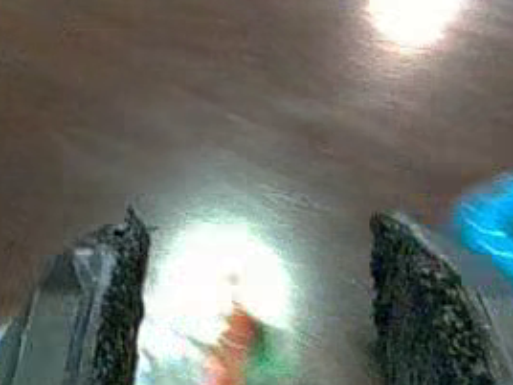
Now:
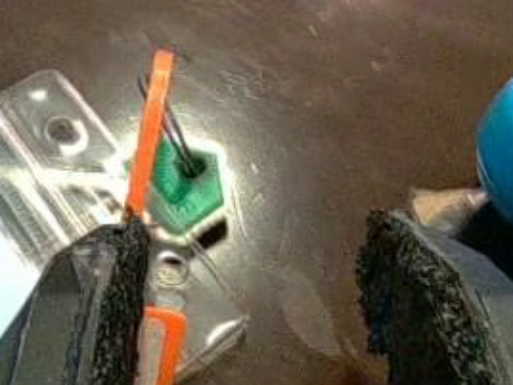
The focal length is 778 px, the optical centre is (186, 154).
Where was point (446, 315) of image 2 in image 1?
on the gripper
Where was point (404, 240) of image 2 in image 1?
on the gripper
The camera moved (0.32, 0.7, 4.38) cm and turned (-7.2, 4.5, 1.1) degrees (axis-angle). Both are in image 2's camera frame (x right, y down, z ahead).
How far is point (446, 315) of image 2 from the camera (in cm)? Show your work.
Same point in image 1: it moves with the camera, so can't triangulate
Depth: about 8.2 cm
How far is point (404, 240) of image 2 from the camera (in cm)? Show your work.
Same point in image 1: it moves with the camera, so can't triangulate
Depth: about 9.7 cm
